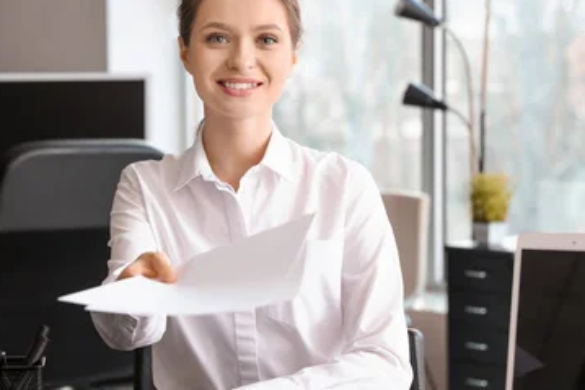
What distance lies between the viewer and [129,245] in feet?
5.94

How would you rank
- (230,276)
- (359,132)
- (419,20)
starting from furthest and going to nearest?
(359,132)
(419,20)
(230,276)

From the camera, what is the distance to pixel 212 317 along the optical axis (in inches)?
74.1

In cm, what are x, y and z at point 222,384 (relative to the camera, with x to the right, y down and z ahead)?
(-11, 28, 188)

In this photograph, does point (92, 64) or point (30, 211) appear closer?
point (30, 211)

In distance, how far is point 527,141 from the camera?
3.95 m

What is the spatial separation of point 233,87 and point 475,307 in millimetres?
1911

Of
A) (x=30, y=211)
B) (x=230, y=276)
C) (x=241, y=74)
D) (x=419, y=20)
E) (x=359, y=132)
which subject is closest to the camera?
(x=230, y=276)

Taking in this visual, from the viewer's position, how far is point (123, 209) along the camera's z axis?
1.91m

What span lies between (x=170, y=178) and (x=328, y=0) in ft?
9.09

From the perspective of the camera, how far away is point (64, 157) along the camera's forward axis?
3179 millimetres

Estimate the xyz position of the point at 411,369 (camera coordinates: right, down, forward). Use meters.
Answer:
(0.18, 0.26, 1.85)

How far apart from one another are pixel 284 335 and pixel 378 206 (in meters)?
0.24

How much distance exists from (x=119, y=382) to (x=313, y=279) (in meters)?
1.84

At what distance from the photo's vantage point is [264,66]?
1.77 metres

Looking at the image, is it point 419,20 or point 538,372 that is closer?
point 538,372

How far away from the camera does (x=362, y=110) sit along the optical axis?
4494 mm

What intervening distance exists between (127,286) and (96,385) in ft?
7.19

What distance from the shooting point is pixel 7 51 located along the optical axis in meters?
5.46

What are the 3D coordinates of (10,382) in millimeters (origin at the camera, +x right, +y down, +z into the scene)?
(-354, 235, 1565)

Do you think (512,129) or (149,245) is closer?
(149,245)

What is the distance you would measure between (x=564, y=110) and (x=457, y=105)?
468 mm

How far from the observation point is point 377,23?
4435mm
